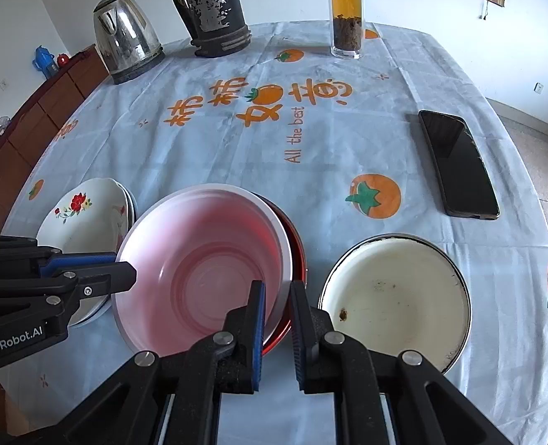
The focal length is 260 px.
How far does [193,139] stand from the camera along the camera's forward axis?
314mm

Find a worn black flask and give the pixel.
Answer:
(209, 3)

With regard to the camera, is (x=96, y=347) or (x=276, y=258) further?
(x=96, y=347)

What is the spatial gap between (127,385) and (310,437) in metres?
0.16

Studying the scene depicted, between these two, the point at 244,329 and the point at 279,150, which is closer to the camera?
the point at 244,329

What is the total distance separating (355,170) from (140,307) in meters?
0.23

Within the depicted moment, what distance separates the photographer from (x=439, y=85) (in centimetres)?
32.2

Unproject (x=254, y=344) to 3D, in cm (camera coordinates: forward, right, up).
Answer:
(7.8, -0.7, -4.1)

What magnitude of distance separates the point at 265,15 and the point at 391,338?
6.274ft

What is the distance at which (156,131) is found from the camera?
0.34m

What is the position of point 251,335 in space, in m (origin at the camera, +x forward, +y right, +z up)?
(0.082, -0.008, -0.039)

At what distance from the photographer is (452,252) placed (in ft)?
0.63

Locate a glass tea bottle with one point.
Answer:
(346, 6)

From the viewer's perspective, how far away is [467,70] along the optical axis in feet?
4.03

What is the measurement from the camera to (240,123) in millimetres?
316

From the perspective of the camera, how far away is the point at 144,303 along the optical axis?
0.500 feet

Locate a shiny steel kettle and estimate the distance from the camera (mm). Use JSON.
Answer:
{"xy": [125, 35], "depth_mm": 418}

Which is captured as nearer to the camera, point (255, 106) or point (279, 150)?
point (279, 150)

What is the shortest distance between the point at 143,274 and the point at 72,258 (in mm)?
53

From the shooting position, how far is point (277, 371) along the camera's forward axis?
0.17 meters
